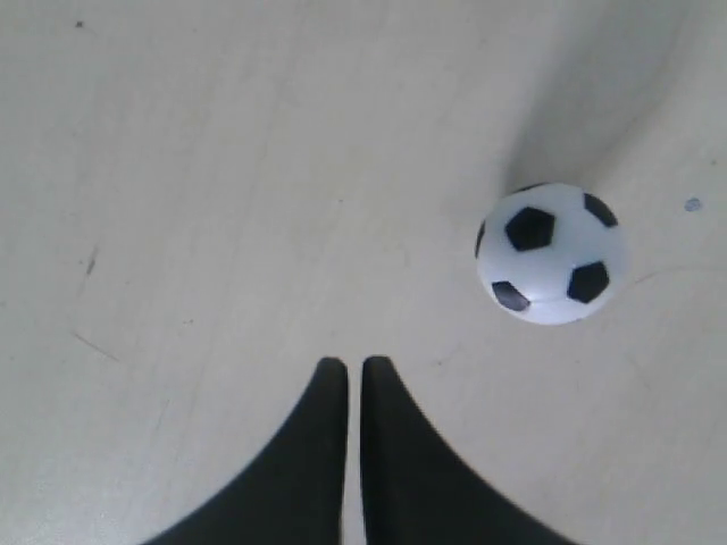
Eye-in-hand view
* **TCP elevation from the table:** 4.3 cm
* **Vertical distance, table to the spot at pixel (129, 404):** 0.0 cm
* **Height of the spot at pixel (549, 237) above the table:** 2.9 cm
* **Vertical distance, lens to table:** 14.2 cm
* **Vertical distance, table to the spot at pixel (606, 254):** 3.2 cm
